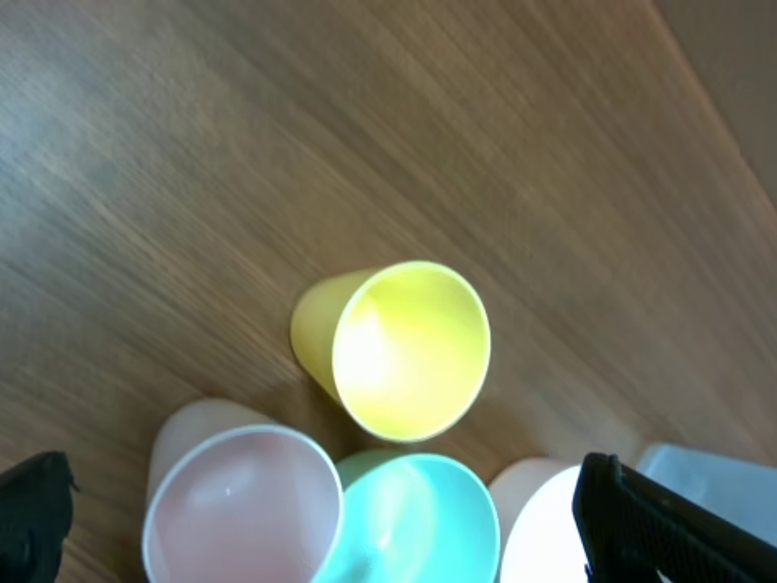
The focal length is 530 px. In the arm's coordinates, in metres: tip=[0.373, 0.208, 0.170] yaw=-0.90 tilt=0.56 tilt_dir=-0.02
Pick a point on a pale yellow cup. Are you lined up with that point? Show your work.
Pale yellow cup: pixel (387, 329)
Spot straight below the gripper: (187, 347)
Error right in the image ≈ 0.106 m
Error up in the image ≈ 0.008 m
Image right, in the arm's axes = (cos(yaw), sin(yaw)) = (cos(-0.90), sin(-0.90)) = (0.622, -0.783)
Image up, in the arm's axes = (-sin(yaw), cos(yaw)) = (0.783, 0.622)
Move = error right * image right + error up * image up = 0.106 * (0.622, -0.783) + 0.008 * (0.783, 0.622) = (0.072, -0.078) m
Target = tip + move = (0.373, 0.208) + (0.072, -0.078) = (0.445, 0.130) m
Distance to move = sqrt(0.072^2 + (-0.078)^2) = 0.106 m
Lined up (within 0.02 m)? 0.106 >= 0.02, so no
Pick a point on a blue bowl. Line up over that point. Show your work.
Blue bowl: pixel (420, 520)
Spot straight below the gripper: (187, 347)
Error right in the image ≈ 0.141 m
Error up in the image ≈ -0.113 m
Image right, in the arm's axes = (cos(yaw), sin(yaw)) = (cos(-0.90), sin(-0.90)) = (0.622, -0.783)
Image up, in the arm's axes = (-sin(yaw), cos(yaw)) = (0.783, 0.622)
Move = error right * image right + error up * image up = 0.141 * (0.622, -0.783) + (-0.113) * (0.783, 0.622) = (-0.001, -0.181) m
Target = tip + move = (0.373, 0.208) + (-0.001, -0.181) = (0.372, 0.027) m
Distance to move = sqrt((-0.001)^2 + (-0.181)^2) = 0.181 m
Lined up before moving (within 0.02 m)? 0.181 >= 0.02, so no
